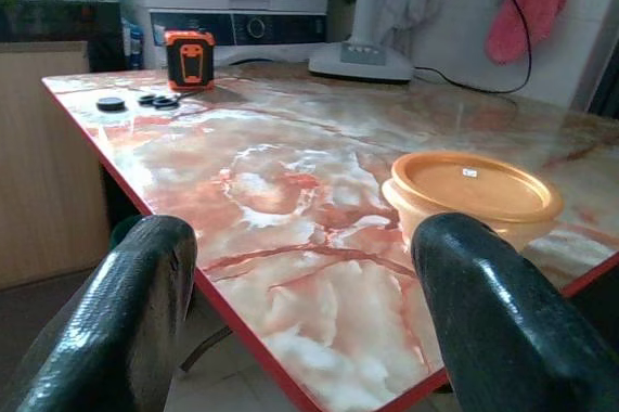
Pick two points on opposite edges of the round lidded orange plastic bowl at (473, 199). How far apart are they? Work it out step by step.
Actual span ≈ 12.5 cm
Endpoints: (387, 199), (561, 201)
Span in the image = √((561 − 387)² + (201 − 199)²) = 174 px
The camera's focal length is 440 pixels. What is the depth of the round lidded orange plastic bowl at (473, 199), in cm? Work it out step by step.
Distance = focal length × actual span / span in the image = 440 × 12.5 / 174 = 31.6 cm
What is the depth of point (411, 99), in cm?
81.2
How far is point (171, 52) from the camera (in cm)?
73.4
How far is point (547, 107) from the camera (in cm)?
82.7
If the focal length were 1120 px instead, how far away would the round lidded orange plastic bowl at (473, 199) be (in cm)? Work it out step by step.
Distance = focal length × actual span / span in the image = 1120 × 12.5 / 174 = 80.5 cm
